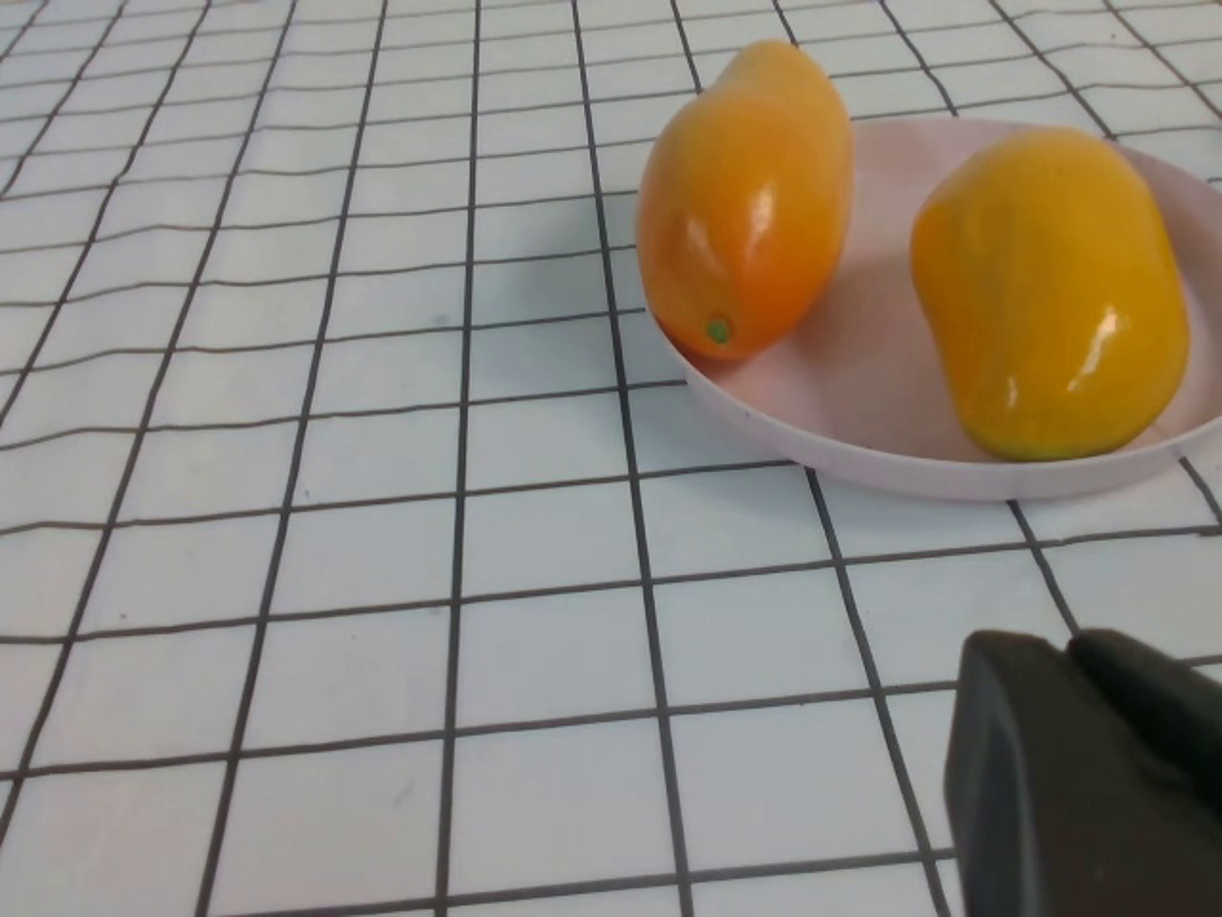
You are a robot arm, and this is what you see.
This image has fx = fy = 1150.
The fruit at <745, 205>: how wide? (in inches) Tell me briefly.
In reality, the fruit at <745, 205> is 2.4 inches wide.
